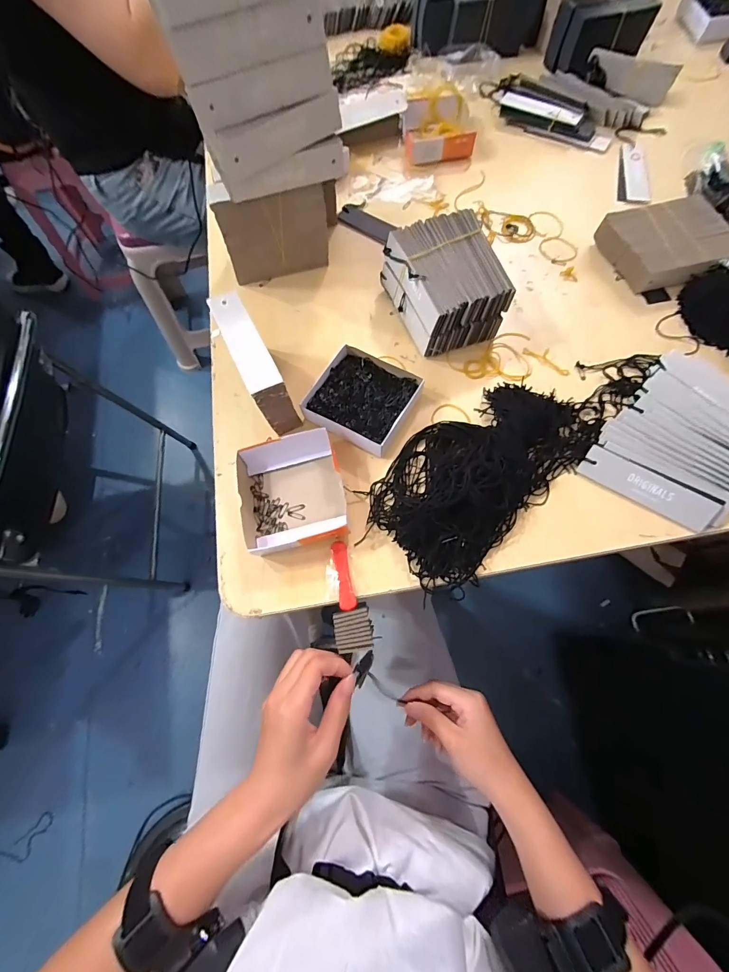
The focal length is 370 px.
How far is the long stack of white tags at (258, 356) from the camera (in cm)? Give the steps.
Edges: (220, 296), (289, 433)
Real size ≈ 16.3 cm
Size in pixels = √((289 - 220)² + (433 - 296)²) = 153 px
Distance from the camera = focal length × real size / size in pixels = 370 × 16.3 / 153 = 39.4 cm
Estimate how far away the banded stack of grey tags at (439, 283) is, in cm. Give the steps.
Edges: (415, 222), (478, 343)
Real size ≈ 16.2 cm
Size in pixels = √((478 - 415)² + (343 - 222)²) = 136 px
Distance from the camera = focal length × real size / size in pixels = 370 × 16.2 / 136 = 44.1 cm
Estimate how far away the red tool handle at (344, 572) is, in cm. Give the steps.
Edges: (338, 540), (349, 611)
Real size ≈ 7.0 cm
Size in pixels = √((349 - 338)² + (611 - 540)²) = 72 px
Distance from the camera = focal length × real size / size in pixels = 370 × 7.0 / 72 = 36.0 cm
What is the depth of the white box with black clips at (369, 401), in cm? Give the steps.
Edges: (321, 375), (403, 420)
Real size ≈ 10.6 cm
Size in pixels = √((403 - 321)² + (420 - 375)²) = 94 px
Distance from the camera = focal length × real size / size in pixels = 370 × 10.6 / 94 = 41.7 cm
